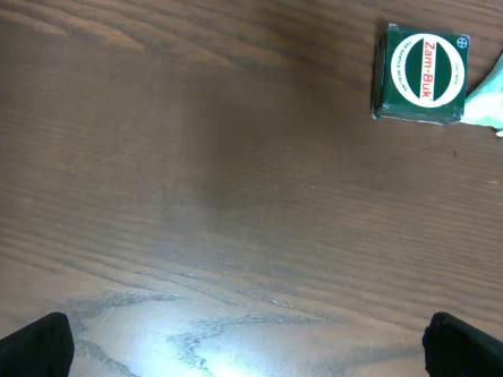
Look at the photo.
**Question:** 100 millimeters: is the box at x=419, y=73 wider than that? Write 1 for yes and 0 for no.
**Answer:** 0

